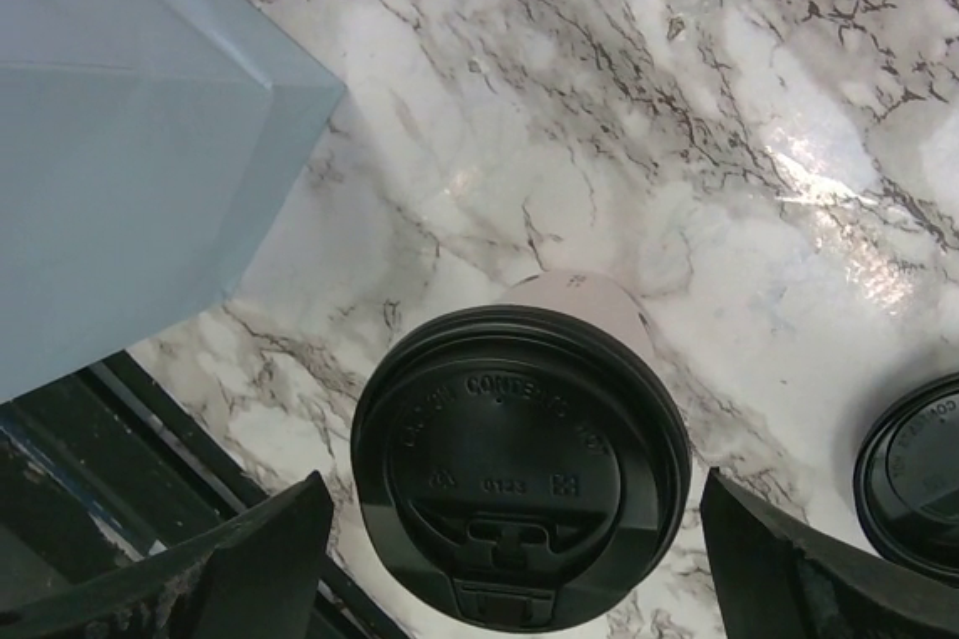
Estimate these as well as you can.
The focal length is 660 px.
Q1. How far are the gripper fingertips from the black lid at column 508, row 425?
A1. 0.016m

